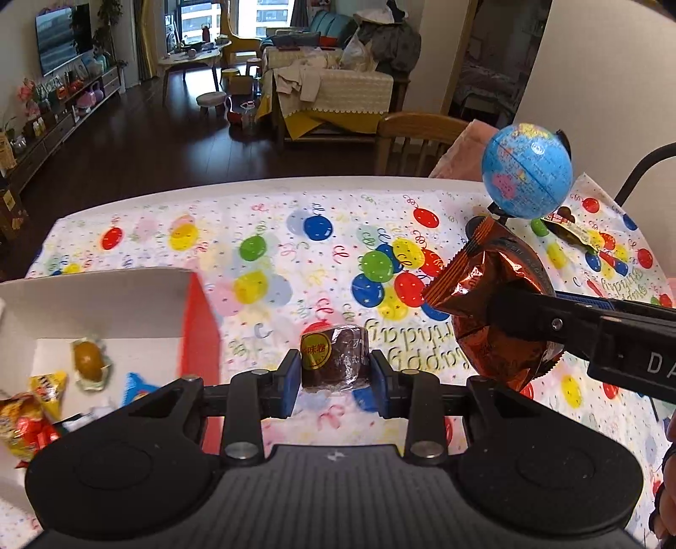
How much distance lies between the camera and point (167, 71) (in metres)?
2.266

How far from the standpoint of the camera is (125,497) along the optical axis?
0.038 m

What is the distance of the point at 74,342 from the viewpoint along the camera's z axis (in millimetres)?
258

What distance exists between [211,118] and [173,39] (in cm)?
250.4

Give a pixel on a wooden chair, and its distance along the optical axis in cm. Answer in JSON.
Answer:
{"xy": [415, 125], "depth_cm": 74.0}

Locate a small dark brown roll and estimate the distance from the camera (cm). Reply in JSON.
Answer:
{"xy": [334, 357], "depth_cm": 13.9}

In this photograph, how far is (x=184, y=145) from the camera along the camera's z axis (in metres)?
1.985

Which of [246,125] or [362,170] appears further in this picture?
[246,125]

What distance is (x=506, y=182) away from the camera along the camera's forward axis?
1.137 feet

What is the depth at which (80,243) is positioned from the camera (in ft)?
1.245

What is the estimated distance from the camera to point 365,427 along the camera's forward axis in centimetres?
27.8

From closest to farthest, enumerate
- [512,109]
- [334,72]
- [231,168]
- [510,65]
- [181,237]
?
[181,237] → [334,72] → [231,168] → [512,109] → [510,65]

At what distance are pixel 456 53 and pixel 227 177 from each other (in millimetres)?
1672

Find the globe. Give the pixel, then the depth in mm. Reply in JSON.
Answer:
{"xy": [528, 171], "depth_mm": 318}

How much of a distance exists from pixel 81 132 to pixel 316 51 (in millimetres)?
2506

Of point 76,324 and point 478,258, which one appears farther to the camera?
point 76,324

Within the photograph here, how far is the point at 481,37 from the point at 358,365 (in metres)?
5.319

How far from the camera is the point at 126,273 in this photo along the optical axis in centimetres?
23.0

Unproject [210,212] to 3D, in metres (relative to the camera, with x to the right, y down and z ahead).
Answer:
(-0.187, -0.104, 0.442)

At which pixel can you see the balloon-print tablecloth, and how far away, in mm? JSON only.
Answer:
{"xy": [296, 254], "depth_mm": 405}

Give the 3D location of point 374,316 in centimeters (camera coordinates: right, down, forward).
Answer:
(4.5, 4.0, 35.9)
